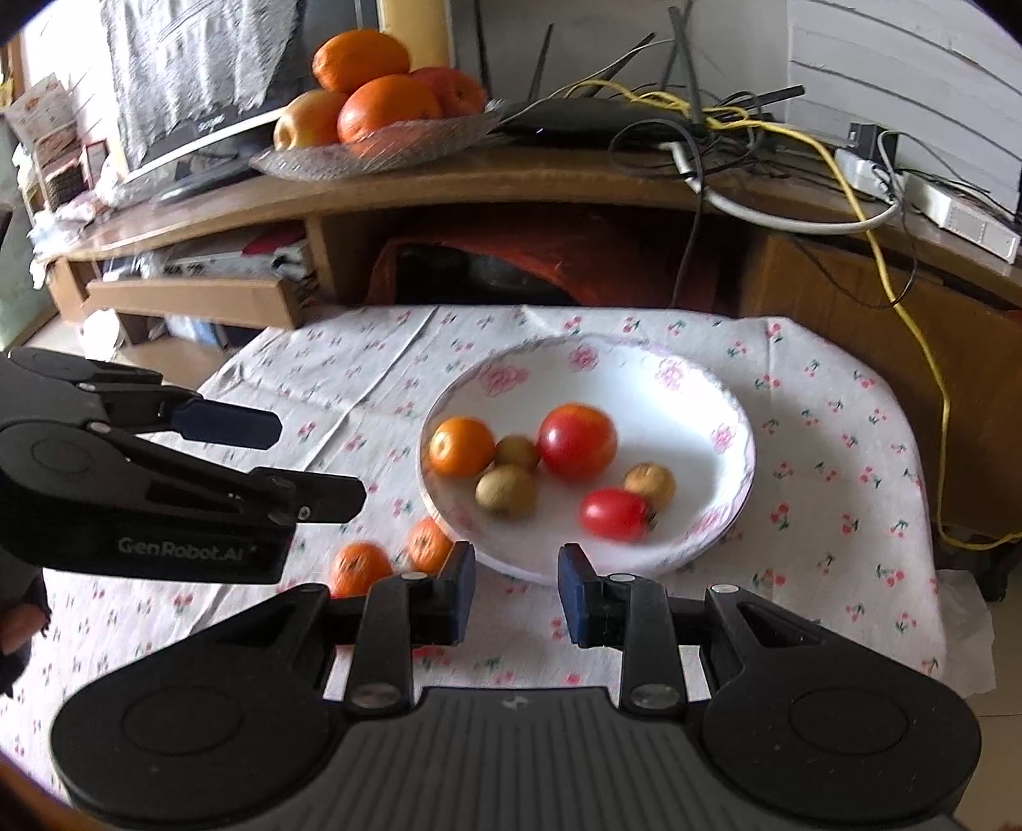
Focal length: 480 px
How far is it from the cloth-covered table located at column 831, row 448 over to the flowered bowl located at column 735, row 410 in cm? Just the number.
8.3
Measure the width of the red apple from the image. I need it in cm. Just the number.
4.2
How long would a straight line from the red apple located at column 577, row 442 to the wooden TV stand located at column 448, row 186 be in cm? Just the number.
22.6
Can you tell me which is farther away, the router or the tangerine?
router
